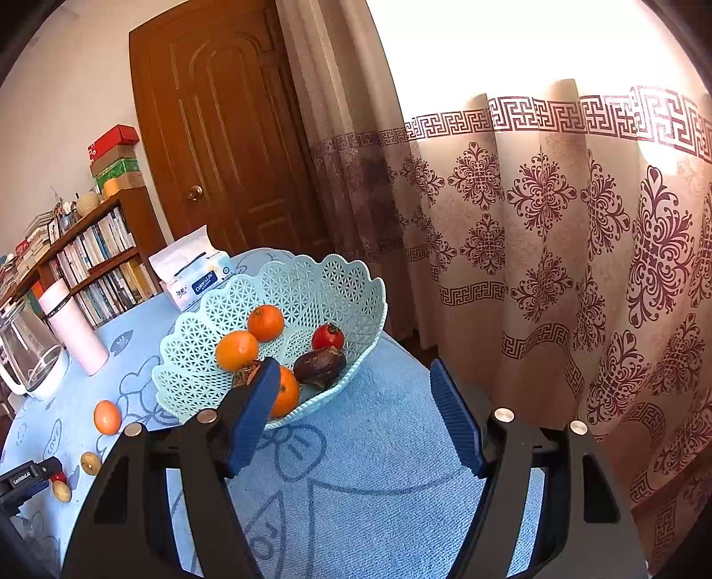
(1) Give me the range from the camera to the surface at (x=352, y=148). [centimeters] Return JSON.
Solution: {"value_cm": 77.6}
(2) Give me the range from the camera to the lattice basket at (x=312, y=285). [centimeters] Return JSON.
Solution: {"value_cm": 29.9}
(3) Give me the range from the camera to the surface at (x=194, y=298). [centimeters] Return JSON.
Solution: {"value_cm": 40.2}
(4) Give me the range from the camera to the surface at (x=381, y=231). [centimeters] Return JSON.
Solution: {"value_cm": 91.9}
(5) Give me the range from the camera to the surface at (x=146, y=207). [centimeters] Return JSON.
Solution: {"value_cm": 98.2}
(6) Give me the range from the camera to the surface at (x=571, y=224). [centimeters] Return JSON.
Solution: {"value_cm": 32.6}
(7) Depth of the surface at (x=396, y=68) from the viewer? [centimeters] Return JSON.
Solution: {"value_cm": 49.3}
